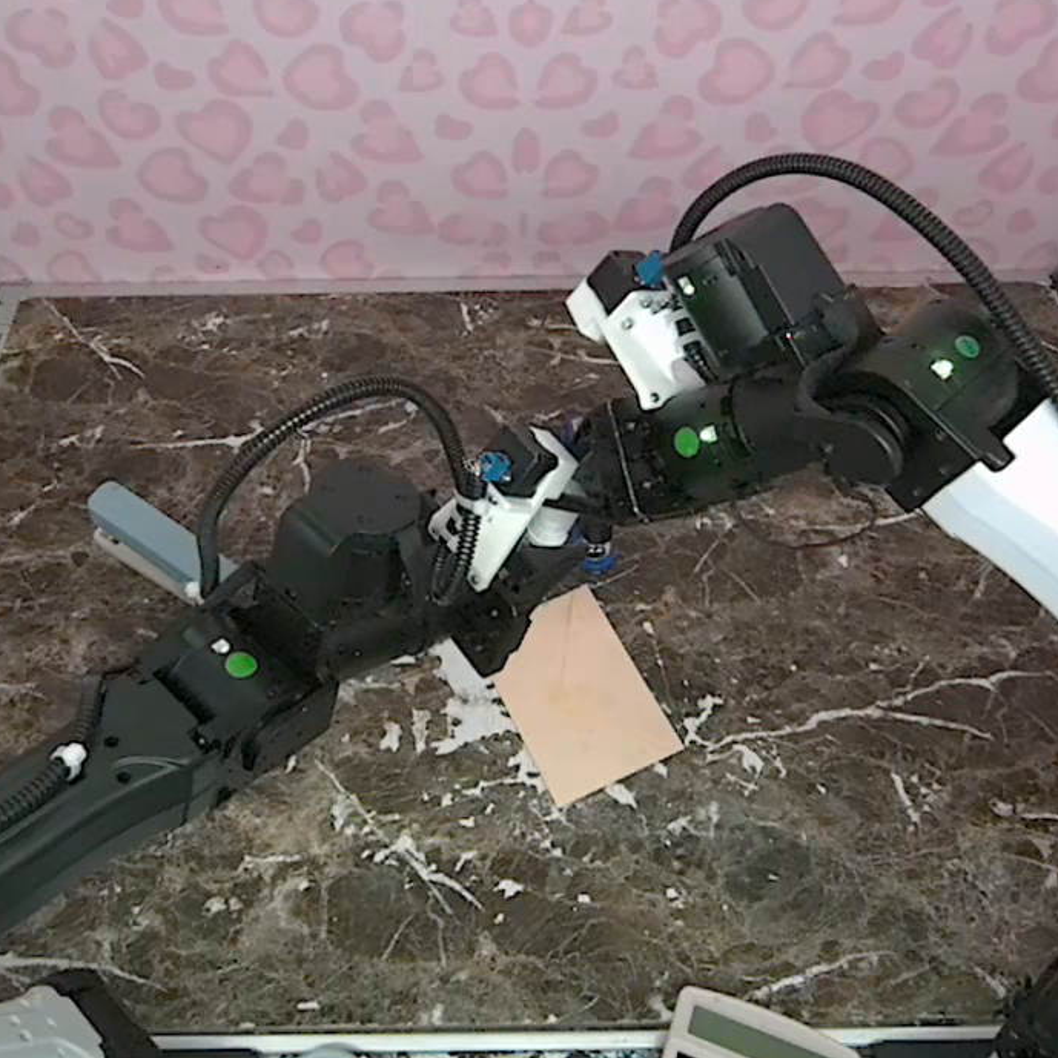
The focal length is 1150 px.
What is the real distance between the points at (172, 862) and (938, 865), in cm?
56.7
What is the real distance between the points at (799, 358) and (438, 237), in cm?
74.7
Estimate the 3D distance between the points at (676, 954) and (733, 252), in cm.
54.4
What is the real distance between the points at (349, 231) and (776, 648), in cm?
60.1
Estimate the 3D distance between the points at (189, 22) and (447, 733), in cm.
65.9
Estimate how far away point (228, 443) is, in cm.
110.6
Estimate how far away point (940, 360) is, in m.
0.479
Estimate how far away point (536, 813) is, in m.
0.877
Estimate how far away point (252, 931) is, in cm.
82.4
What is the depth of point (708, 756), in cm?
90.5
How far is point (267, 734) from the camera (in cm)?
54.8
